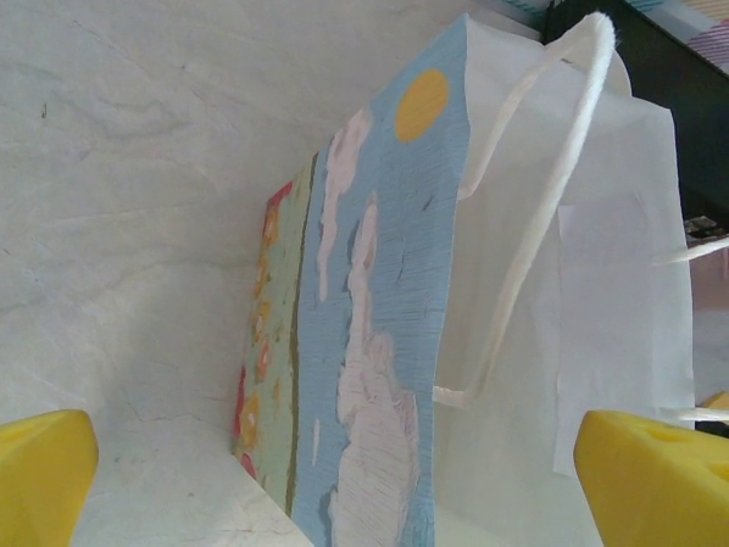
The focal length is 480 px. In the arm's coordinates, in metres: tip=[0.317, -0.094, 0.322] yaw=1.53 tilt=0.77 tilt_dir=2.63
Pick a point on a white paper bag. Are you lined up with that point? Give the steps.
White paper bag: pixel (597, 330)
Where the gripper would land if it went straight down: (174, 379)
Offset right in the image: about 0.166 m
Offset up in the image: about 0.027 m
Image right, in the arm's axes = (cos(yaw), sin(yaw)) = (cos(1.53), sin(1.53)) = (0.041, 0.999)
Image up, in the arm's axes = (-sin(yaw), cos(yaw)) = (-0.999, 0.041)
Move = offset right * image right + offset up * image up = 0.166 * (0.041, 0.999) + 0.027 * (-0.999, 0.041) = (-0.020, 0.167) m
New position = tip + move = (0.317, -0.094) + (-0.020, 0.167) = (0.297, 0.073) m
Distance to move = sqrt((-0.020)^2 + 0.167^2) = 0.168 m
Lined up (within 0.02 m)? 0.168 >= 0.02, so no
